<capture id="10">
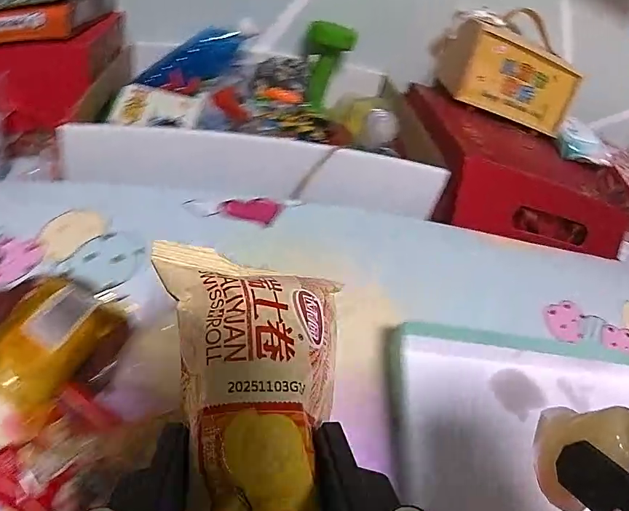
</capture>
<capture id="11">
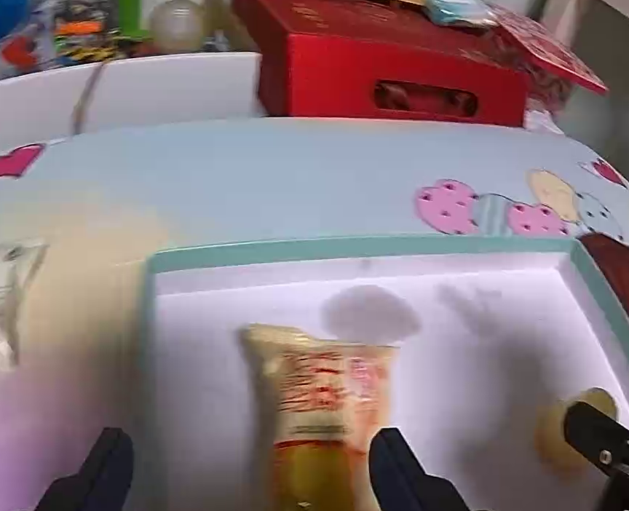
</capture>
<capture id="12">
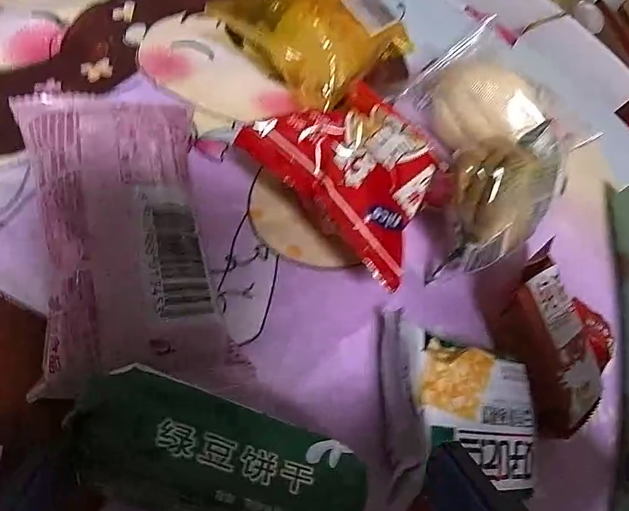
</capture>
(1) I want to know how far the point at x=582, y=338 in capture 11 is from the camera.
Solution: 26.6 cm
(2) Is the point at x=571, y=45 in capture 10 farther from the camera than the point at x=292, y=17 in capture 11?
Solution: Yep
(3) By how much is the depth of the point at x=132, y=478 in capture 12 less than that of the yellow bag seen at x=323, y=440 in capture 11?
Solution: 6.3 cm
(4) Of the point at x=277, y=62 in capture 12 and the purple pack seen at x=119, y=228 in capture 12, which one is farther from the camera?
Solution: The point at x=277, y=62 in capture 12
